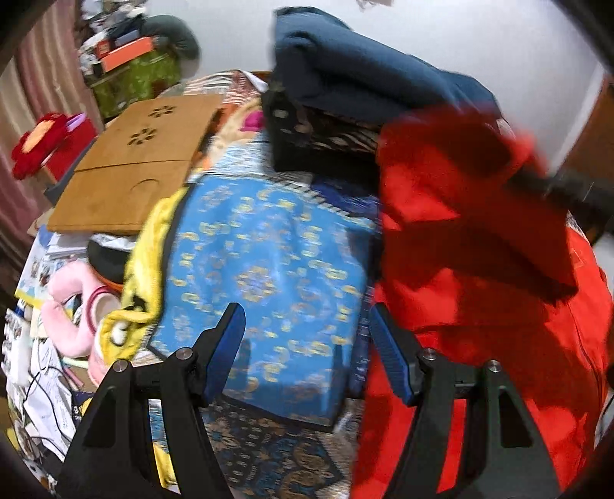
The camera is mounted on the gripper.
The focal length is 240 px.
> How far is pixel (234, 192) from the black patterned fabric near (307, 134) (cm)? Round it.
9 cm
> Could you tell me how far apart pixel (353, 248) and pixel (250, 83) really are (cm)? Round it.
79 cm
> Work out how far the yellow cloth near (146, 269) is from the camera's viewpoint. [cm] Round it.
20 cm
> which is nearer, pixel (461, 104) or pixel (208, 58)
Pixel (461, 104)
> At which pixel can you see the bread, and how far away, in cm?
Not in view
